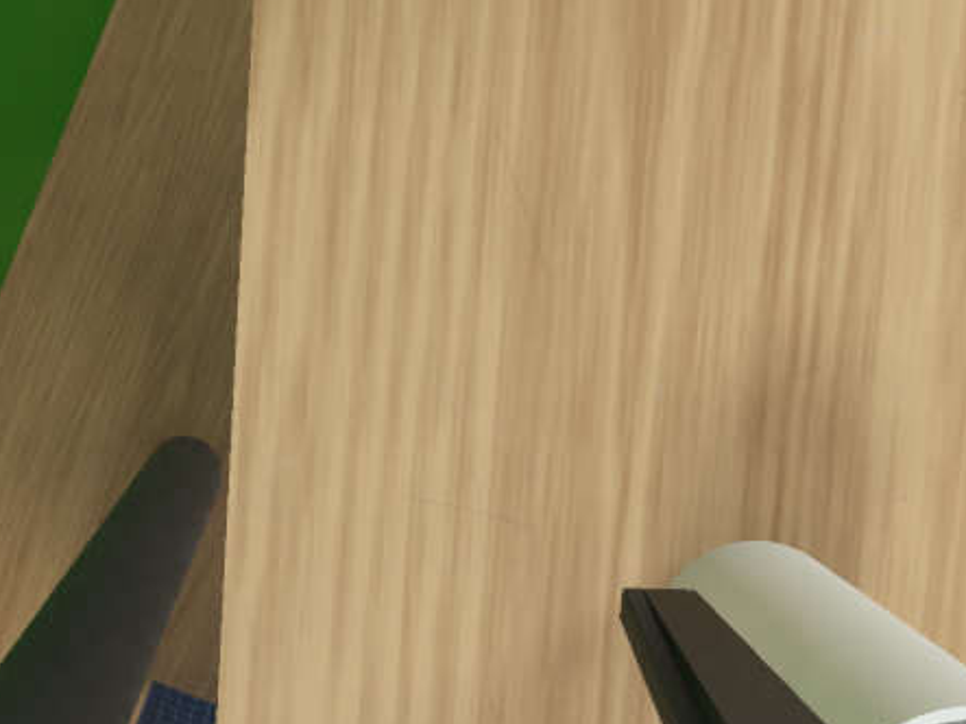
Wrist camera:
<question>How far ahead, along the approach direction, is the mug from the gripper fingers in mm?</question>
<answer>76 mm</answer>
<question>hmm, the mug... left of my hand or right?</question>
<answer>right</answer>
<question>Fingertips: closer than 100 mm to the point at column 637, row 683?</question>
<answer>nope</answer>
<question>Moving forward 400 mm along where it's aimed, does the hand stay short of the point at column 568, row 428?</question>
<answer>nope</answer>
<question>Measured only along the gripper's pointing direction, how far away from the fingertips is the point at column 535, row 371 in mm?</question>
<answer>170 mm</answer>
